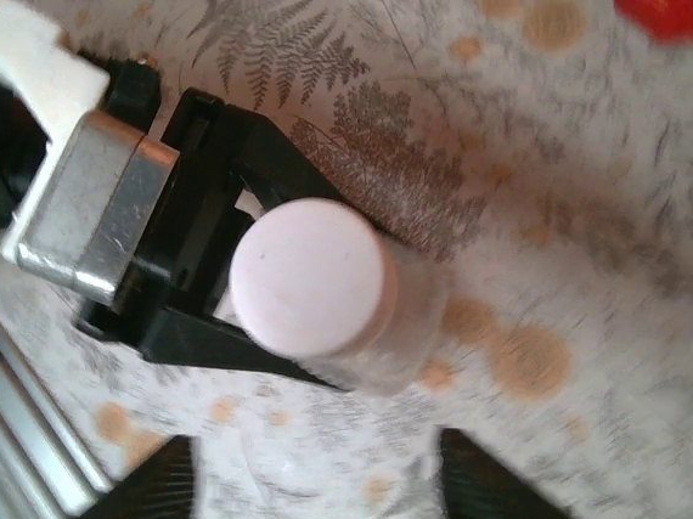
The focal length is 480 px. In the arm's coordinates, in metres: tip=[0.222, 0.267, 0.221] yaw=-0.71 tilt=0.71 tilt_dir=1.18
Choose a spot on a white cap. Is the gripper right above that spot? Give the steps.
White cap: at (308, 277)
Spot straight below the gripper: (402, 409)
Error right in the image: about -0.003 m
Error up in the image: about 0.039 m
Image right, in the arm's axes = (cos(yaw), sin(yaw)) = (cos(-0.71), sin(-0.71)) = (0.758, -0.652)
Image up, in the arm's axes = (-sin(yaw), cos(yaw)) = (0.652, 0.758)
Move = error right * image right + error up * image up = -0.003 * (0.758, -0.652) + 0.039 * (0.652, 0.758) = (0.023, 0.032) m
Goal = tip + move = (0.222, 0.267) + (0.023, 0.032) = (0.245, 0.299) m
Length of the move = sqrt(0.023^2 + 0.032^2) = 0.039 m
Lined up (within 0.02 m)? 0.039 >= 0.02, so no
